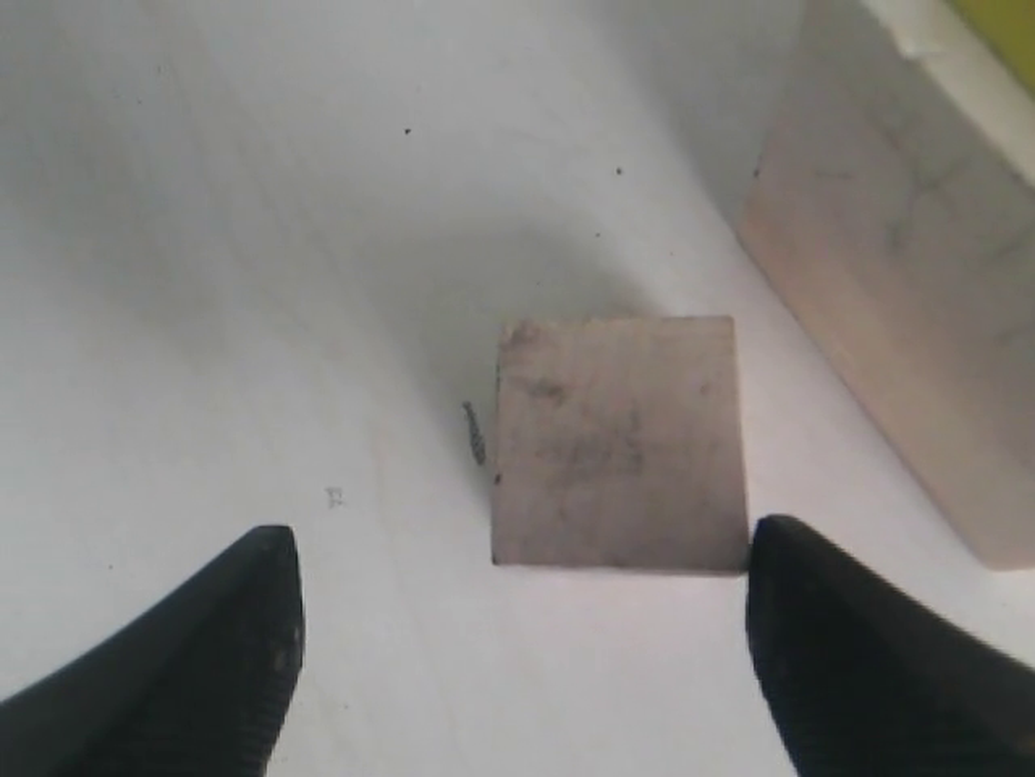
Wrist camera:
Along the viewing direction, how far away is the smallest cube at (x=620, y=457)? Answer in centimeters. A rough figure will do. It's about 12 cm away.
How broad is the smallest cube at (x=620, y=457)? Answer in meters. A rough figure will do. Around 0.04 m across.
